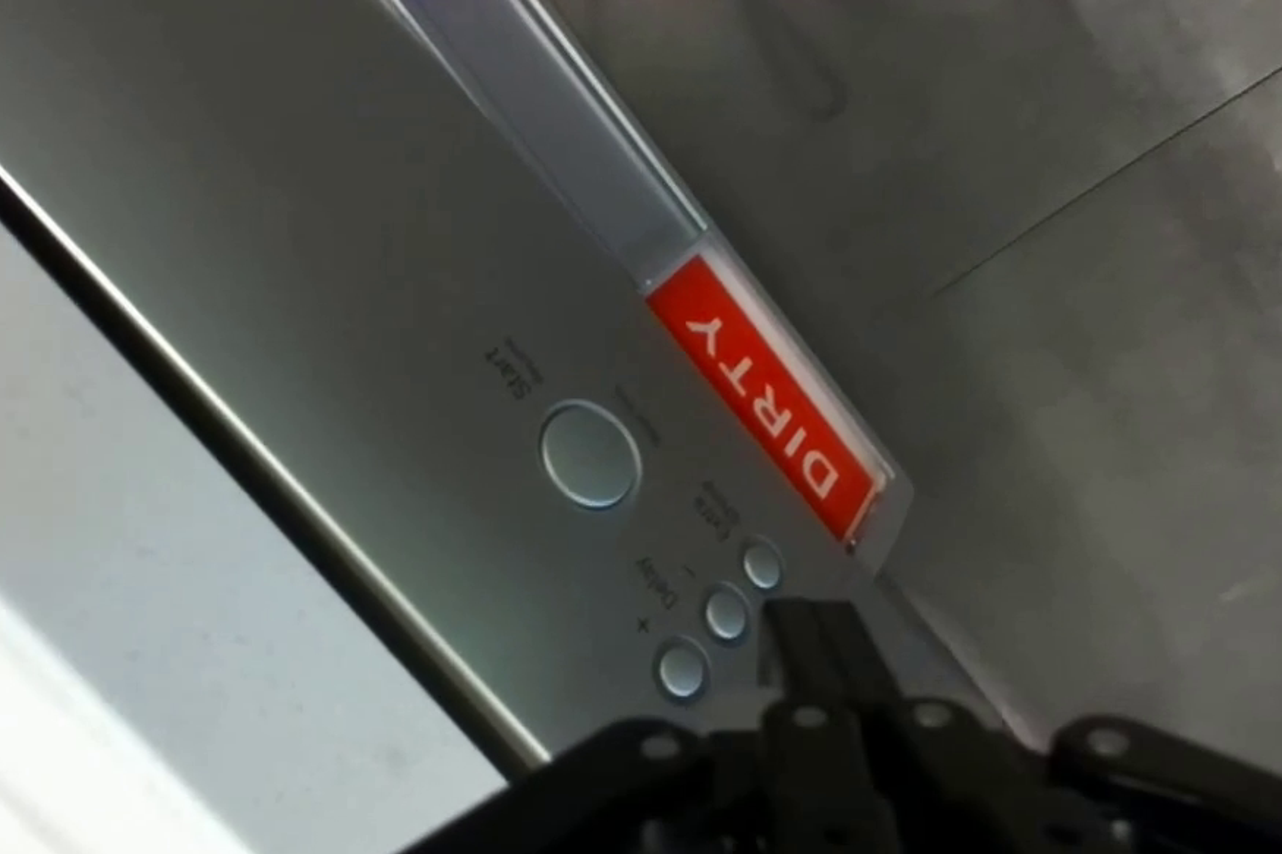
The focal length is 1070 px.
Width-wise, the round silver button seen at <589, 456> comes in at 22 millimetres.
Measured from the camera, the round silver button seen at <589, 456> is 205 millimetres away.
